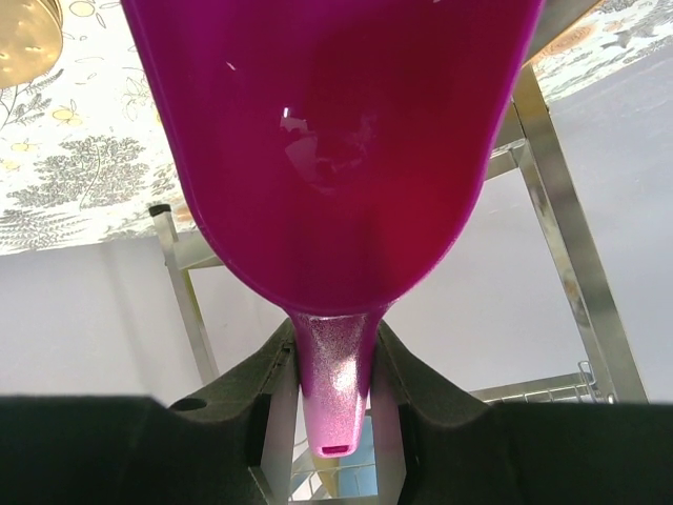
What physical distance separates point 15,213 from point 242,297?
0.383 meters

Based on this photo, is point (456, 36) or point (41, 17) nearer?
point (456, 36)

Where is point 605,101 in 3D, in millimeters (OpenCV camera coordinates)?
(338, -197, 515)

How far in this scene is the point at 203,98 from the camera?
0.225 feet

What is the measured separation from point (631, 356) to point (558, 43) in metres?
0.262

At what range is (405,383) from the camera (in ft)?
0.254

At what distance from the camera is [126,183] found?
0.368m

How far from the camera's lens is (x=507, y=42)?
2.54 inches

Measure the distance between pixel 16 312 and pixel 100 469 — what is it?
59.2 cm

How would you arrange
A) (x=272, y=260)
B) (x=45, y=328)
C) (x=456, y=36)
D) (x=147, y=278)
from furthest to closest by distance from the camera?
(x=147, y=278) → (x=45, y=328) → (x=272, y=260) → (x=456, y=36)

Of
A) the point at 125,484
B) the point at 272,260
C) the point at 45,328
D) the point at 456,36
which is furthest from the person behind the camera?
the point at 45,328

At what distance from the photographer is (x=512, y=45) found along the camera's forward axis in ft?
0.211

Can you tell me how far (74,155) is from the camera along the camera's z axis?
0.291 meters

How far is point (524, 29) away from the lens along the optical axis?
6.2 centimetres

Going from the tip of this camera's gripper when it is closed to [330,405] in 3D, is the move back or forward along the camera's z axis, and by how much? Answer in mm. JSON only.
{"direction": "back", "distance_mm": 33}

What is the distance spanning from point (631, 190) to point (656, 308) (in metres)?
0.153

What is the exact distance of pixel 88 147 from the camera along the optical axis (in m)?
0.287

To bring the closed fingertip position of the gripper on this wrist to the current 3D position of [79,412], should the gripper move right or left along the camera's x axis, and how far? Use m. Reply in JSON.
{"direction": "left", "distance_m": 0.019}

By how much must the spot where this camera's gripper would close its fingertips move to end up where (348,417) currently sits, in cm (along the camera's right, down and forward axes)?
(0.5, 2.7, -3.1)

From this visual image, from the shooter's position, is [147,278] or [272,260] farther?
[147,278]

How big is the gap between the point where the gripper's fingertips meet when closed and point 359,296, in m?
0.057

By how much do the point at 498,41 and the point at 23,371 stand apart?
60.1cm

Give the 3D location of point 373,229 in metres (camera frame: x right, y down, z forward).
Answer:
(0.008, -0.006, 0.088)

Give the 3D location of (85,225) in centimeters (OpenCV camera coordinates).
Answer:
(-27.4, -3.5, 44.7)

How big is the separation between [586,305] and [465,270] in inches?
15.09

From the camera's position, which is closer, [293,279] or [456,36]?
[456,36]

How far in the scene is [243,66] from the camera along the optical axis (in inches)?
2.67
